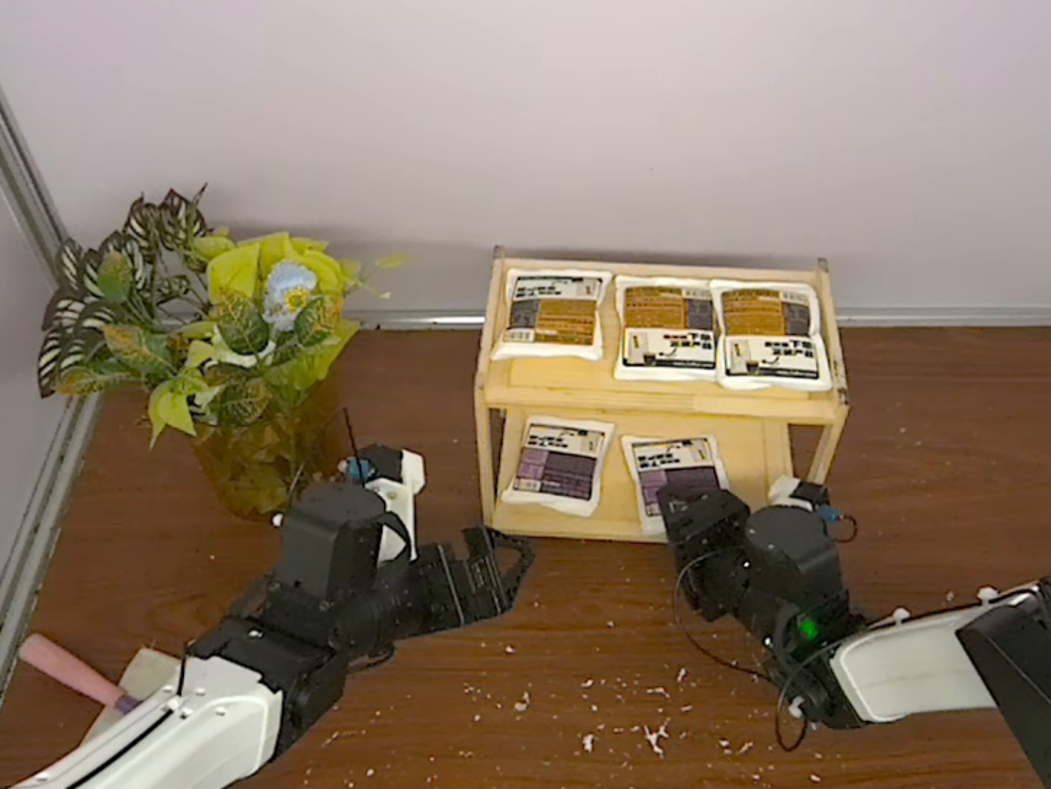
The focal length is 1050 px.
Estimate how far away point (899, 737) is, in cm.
72.5
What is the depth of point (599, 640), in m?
0.984
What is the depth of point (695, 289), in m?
0.949
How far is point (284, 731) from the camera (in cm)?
62.8
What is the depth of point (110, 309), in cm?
94.7
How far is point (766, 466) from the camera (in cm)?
108.3
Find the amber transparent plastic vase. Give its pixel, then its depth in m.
(260, 445), 1.079 m
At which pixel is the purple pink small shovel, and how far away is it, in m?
(68, 667), 0.946 m
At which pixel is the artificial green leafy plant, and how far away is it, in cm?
(163, 305), 101.9 cm
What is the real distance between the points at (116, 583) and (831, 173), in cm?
84.2
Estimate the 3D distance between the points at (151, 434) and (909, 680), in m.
0.637
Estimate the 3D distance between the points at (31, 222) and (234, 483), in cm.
37.2
